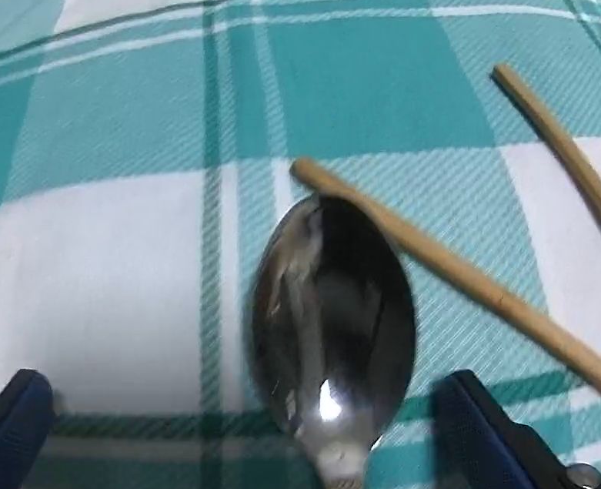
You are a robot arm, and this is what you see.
[request] 70 mm — is point (465,246) closer than that to the camera? (yes/no)
[reply] no
[request] 300 mm — is the teal plaid tablecloth at (90,102) closer than that to the camera? (yes/no)
[reply] yes
[request] 40 mm — is the large steel spoon at (334,325) closer than that to the camera? (yes/no)
[reply] no
[request] 92 mm — is point (504,248) closer than that to the camera? (yes/no)
[reply] no
[request] 250 mm — is the pale chopstick at (538,339) closer than that to the camera? (yes/no)
[reply] yes
[request] 240 mm — is point (428,279) closer than that to the camera? (yes/no)
[reply] yes
[request] Is point (51,122) in excess of 120 mm from the lens? (yes/no)
[reply] yes
